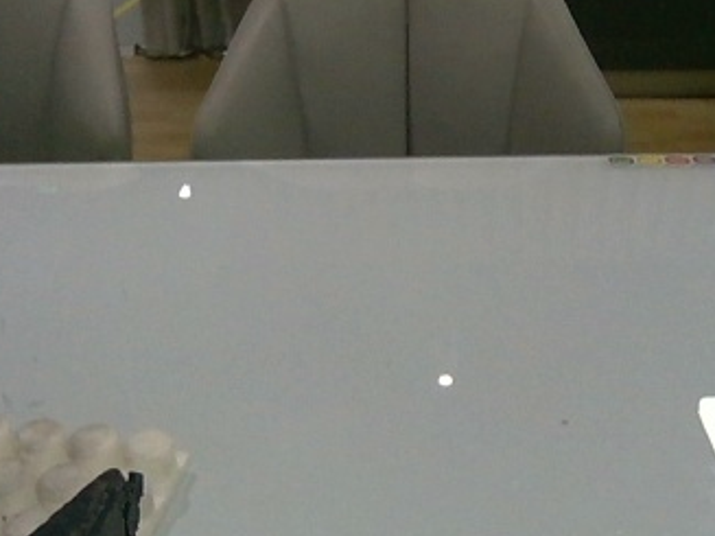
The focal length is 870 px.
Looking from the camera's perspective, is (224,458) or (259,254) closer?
(224,458)

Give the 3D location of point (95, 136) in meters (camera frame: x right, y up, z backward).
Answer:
(-0.288, 0.144, -0.969)

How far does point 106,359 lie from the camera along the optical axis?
59.2cm

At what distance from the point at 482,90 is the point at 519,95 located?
0.044m

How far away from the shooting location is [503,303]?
25.41 inches

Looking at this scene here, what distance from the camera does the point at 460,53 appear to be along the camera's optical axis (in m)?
1.010

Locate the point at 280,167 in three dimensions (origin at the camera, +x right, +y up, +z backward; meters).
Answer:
(-0.077, 0.102, -0.888)

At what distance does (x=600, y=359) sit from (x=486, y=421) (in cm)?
10.6

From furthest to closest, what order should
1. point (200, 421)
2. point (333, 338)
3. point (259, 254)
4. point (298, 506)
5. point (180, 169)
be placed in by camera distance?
point (180, 169) → point (259, 254) → point (333, 338) → point (200, 421) → point (298, 506)

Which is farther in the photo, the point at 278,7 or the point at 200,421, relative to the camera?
the point at 278,7

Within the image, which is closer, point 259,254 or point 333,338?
point 333,338

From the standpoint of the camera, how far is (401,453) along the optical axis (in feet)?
1.634

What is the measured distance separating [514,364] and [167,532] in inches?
9.84

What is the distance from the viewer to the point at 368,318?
0.632 meters

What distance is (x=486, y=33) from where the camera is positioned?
39.51 inches

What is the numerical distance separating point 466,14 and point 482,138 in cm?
14.4

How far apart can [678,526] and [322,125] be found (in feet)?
2.308

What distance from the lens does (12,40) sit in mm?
1022

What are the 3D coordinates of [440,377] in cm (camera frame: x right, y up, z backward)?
(5.4, -7.1, -56.6)

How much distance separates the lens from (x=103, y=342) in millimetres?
612

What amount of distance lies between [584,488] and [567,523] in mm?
30

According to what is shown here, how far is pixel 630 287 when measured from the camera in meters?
0.660

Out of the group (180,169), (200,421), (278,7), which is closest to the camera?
(200,421)
